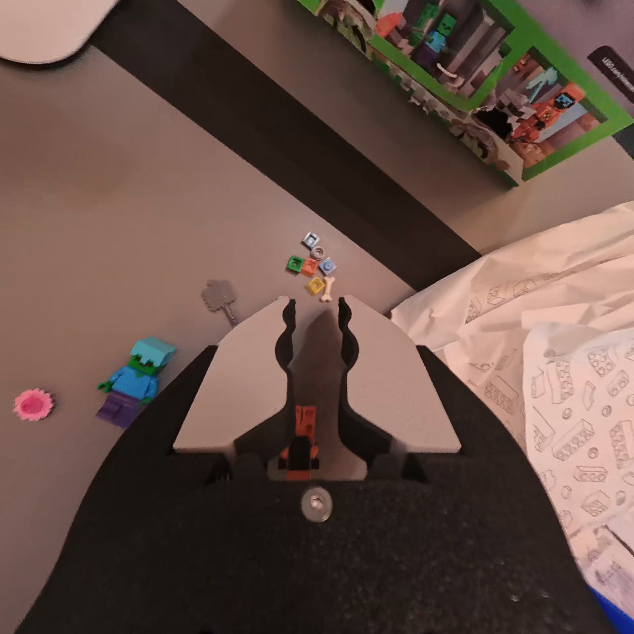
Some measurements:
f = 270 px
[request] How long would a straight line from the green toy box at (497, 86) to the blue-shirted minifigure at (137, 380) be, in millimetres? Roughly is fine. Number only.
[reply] 241
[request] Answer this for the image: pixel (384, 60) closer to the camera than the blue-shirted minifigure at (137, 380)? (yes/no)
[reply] no
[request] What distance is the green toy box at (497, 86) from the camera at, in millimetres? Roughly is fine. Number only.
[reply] 140
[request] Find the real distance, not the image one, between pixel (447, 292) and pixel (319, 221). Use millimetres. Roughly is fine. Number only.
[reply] 83
